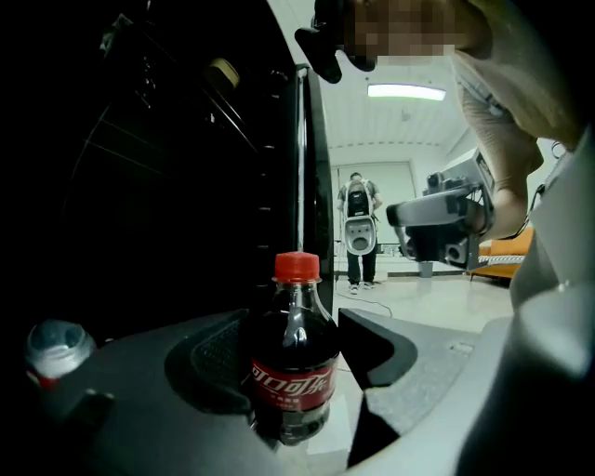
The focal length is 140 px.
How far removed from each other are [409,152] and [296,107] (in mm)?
3887

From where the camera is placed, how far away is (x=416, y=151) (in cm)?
243.4

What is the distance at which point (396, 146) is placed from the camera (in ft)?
8.488

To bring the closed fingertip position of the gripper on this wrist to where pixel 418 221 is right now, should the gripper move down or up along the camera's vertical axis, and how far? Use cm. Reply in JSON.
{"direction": "up", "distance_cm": 7.0}

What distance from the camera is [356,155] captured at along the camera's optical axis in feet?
9.618

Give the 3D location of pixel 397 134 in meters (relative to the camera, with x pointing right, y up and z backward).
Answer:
(2.192, 2.274, -2.258)

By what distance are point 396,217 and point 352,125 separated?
3.261 metres

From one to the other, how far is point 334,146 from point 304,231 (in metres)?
3.581

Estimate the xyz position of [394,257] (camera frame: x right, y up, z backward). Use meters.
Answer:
(2.000, -0.388, -2.531)

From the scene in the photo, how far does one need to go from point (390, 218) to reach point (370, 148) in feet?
12.428

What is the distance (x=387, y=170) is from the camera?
9.412 feet

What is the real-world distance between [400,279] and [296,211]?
2.893 m

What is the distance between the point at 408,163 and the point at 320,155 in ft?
13.100

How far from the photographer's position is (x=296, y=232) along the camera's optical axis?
0.794 feet

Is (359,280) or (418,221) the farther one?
(359,280)

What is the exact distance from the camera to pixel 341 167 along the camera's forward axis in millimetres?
3249

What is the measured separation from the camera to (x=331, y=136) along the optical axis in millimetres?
2631

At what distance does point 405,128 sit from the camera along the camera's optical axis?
204.7 cm

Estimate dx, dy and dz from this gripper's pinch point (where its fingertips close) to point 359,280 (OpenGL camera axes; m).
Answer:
(0.875, -0.546, -1.742)

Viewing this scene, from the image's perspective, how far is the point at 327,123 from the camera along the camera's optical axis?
2.271 meters

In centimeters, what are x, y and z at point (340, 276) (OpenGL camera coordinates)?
(88.5, -78.1, -272.3)
